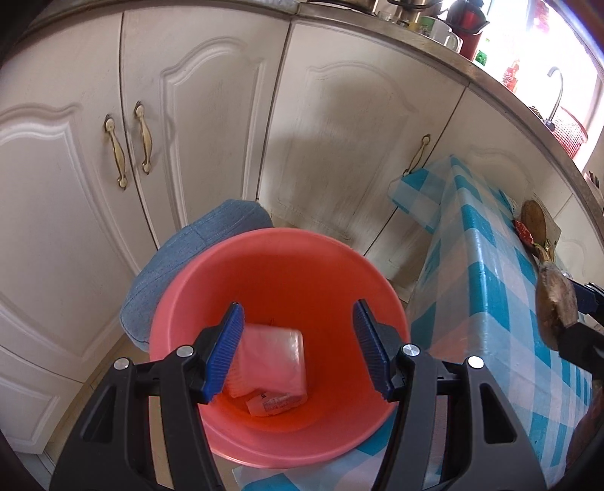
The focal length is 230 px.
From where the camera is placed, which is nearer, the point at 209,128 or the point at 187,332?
the point at 187,332

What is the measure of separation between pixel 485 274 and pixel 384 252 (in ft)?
1.828

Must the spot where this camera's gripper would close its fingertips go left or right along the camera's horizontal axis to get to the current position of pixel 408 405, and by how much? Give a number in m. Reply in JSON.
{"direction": "right", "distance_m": 0.031}

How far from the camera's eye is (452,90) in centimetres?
31.8

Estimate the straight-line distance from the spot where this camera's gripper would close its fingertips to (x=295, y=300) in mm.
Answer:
174

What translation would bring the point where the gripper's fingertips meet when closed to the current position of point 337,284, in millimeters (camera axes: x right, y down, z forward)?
(45, 8, 129)

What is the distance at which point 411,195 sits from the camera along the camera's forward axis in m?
0.495

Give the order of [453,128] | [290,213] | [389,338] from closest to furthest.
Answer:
[389,338] → [453,128] → [290,213]

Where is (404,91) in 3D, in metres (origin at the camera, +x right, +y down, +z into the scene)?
(0.229, -0.335, 0.377)

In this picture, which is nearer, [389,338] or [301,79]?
[389,338]

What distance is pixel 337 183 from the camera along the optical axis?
2.038 ft

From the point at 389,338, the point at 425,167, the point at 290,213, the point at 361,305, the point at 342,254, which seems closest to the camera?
the point at 389,338

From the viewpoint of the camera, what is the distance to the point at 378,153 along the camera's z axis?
508 millimetres

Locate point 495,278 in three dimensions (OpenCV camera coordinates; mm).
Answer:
(178, 28, 152)

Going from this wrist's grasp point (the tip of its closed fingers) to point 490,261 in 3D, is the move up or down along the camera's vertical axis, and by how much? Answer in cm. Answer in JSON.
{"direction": "up", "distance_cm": 2.1}

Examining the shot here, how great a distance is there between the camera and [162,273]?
0.687 ft

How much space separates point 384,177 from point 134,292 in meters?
0.566

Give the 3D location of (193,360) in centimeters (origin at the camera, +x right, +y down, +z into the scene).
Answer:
(-3.8, 4.1, 7.0)

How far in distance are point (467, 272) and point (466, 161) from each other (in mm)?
398

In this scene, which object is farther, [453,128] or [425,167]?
[425,167]

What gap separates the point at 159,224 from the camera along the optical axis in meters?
0.426

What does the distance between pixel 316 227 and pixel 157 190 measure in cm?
51.6

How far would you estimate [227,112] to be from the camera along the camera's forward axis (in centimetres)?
42.3

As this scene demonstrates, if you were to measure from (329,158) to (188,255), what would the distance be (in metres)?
0.474

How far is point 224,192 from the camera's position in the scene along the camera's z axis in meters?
0.603

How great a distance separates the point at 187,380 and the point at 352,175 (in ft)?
1.966

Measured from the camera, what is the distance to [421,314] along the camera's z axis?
0.228 meters
